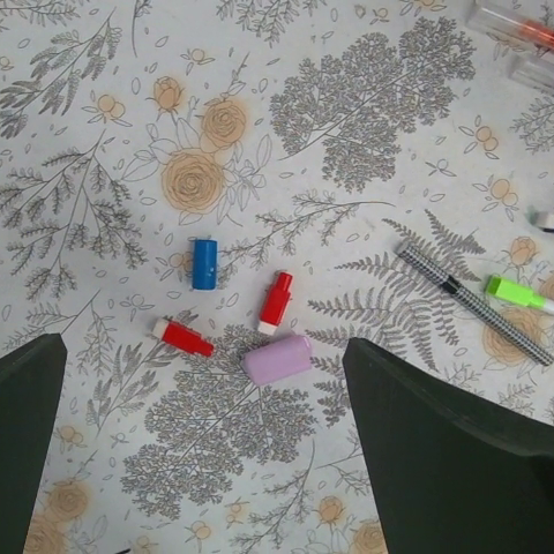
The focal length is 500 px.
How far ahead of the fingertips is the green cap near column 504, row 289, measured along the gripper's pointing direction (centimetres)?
About 11.8cm
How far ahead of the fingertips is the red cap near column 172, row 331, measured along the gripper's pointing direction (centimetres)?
About 10.0cm
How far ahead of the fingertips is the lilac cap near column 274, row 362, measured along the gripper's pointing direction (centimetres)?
About 8.2cm
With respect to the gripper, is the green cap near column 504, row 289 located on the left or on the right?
Right
